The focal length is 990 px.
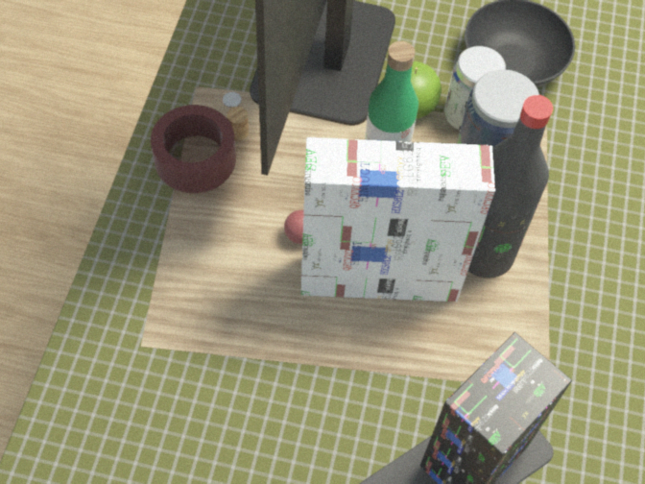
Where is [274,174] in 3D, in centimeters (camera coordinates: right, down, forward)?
(-6.3, -9.0, 131.7)

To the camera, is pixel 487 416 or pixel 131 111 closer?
pixel 487 416

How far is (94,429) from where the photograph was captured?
3.725 ft

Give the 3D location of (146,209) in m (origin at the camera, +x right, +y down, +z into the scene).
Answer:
(-0.227, -0.041, 1.283)

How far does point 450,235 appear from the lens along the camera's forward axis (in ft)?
3.582

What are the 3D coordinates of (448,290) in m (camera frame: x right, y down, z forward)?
(0.153, 0.059, 1.205)

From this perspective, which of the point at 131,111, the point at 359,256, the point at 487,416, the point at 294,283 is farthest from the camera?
the point at 131,111

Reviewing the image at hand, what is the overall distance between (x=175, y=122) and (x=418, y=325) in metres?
0.413

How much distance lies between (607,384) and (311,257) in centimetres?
38.5

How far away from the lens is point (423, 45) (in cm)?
143.7

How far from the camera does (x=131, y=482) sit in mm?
1107

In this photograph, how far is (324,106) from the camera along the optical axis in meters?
1.363

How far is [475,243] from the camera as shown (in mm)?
1105

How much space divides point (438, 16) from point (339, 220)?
0.524 m

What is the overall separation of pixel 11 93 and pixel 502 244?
1.648m

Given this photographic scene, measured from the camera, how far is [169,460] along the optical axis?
112.1 cm

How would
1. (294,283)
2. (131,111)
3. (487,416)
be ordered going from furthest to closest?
(131,111)
(294,283)
(487,416)

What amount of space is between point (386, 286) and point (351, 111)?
0.283m

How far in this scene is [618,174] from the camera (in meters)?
1.336

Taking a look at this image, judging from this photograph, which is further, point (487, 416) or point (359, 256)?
point (359, 256)

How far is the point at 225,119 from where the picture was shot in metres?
1.299

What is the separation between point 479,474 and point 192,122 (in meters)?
0.681
